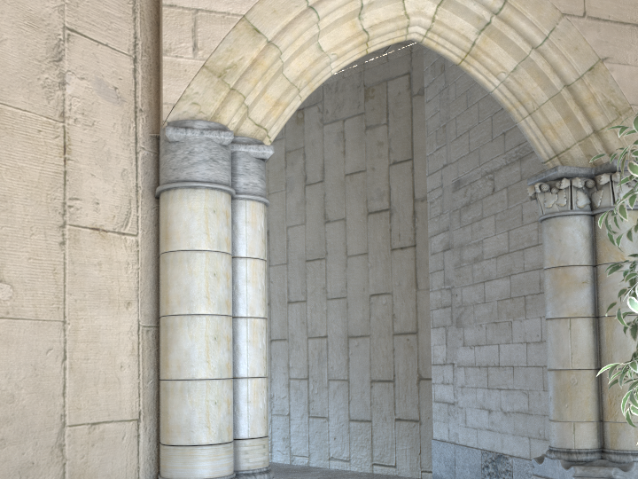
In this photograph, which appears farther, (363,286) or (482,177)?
(363,286)

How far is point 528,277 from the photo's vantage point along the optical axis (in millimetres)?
4467

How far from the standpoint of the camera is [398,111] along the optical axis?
6280mm

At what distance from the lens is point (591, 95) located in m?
3.48

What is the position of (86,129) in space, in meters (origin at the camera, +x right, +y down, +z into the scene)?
(-0.81, -0.38, 2.84)

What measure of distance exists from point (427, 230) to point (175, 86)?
327 cm

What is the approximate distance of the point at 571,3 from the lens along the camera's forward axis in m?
3.53

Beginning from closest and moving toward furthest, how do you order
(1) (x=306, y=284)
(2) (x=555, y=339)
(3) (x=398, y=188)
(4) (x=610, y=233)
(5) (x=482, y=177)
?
(4) (x=610, y=233)
(2) (x=555, y=339)
(5) (x=482, y=177)
(3) (x=398, y=188)
(1) (x=306, y=284)

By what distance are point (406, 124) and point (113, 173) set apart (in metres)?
3.64

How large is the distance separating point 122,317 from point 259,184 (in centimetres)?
74

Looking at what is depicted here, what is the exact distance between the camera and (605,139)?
3488 millimetres

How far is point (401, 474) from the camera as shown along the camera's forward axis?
5.87 m

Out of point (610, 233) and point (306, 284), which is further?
point (306, 284)

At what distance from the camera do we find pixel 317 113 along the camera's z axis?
275 inches

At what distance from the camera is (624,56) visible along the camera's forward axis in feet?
11.7

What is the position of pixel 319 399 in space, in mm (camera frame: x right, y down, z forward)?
(2, 1361, 6607)

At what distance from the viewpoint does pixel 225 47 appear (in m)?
3.08

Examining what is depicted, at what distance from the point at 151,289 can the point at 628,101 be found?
225cm

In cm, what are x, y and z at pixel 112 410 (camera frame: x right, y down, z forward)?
(-73, 60, 278)

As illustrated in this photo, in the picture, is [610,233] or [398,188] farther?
[398,188]

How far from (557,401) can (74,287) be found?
6.90ft

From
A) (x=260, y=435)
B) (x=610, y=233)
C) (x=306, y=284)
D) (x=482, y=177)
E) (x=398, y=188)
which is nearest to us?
(x=610, y=233)

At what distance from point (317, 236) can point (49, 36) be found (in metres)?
4.21
